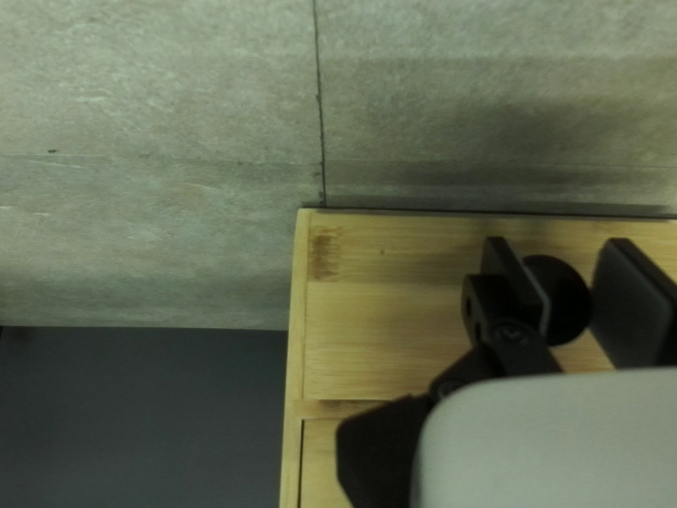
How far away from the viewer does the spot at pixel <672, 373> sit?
8.0 centimetres
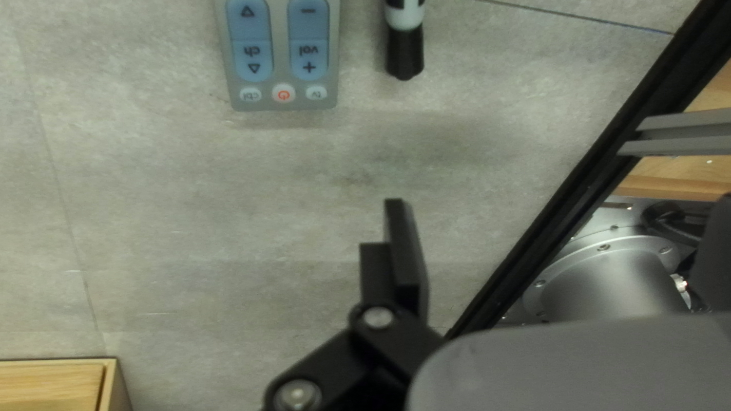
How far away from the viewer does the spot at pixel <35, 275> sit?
34.1 centimetres
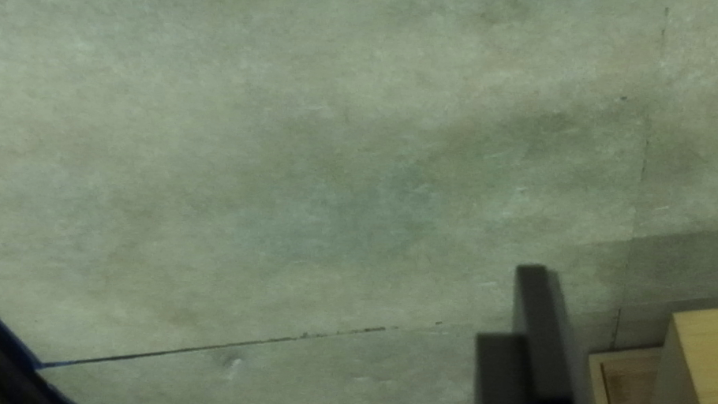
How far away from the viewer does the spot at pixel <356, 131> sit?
32.9 centimetres
